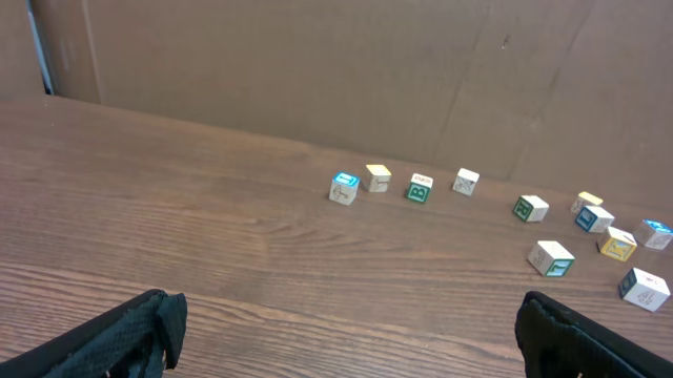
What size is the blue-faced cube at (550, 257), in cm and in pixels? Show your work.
Physical size: about 4.1 cm
Opposite edges: (539, 271), (562, 245)
Size in pixels = sqrt((562 - 539)^2 + (271 - 245)^2) = 35 px
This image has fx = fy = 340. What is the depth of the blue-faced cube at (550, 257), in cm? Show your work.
Depth = focal length * physical size / size in pixels = 340 * 4.1 / 35 = 39.8 cm
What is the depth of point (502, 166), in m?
0.63
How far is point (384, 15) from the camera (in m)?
0.53
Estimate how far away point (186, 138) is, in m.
0.56
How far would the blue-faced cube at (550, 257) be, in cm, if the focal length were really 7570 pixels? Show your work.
Depth = focal length * physical size / size in pixels = 7570 * 4.1 / 35 = 886.8 cm
